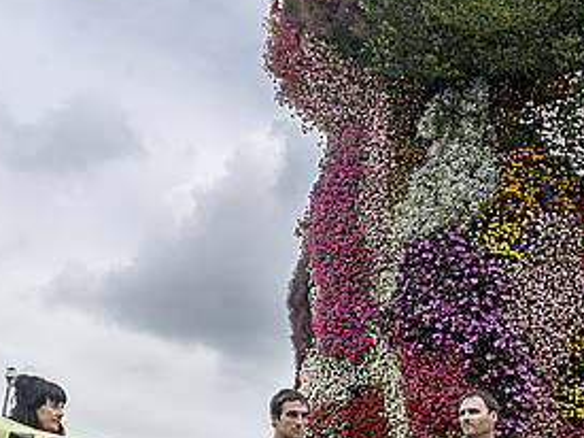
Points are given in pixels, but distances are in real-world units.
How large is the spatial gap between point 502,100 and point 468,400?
5.64m

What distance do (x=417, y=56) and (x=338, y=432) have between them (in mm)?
3974

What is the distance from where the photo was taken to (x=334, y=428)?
38.7 feet

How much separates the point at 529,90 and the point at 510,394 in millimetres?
3175

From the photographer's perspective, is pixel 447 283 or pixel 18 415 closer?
pixel 18 415

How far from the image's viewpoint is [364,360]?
462 inches

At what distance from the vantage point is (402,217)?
11.7 meters

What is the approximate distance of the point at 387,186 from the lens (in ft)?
39.7

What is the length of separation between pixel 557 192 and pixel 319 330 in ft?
9.47

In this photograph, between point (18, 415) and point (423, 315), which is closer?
point (18, 415)

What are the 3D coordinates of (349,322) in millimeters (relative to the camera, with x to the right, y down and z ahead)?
(597, 1069, 11809)

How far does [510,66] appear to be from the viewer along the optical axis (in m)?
11.6

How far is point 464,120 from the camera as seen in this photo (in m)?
11.8

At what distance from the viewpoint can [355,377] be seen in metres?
11.8

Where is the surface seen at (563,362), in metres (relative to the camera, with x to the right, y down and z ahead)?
(2.62, 1.38, 10.91)

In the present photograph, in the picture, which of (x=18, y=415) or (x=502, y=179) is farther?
(x=502, y=179)

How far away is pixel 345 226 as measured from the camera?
39.8 feet

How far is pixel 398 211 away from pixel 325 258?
963mm

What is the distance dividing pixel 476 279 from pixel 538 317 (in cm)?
69

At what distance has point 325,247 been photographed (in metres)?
12.2

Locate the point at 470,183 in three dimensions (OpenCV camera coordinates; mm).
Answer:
(1798, -353, 11445)
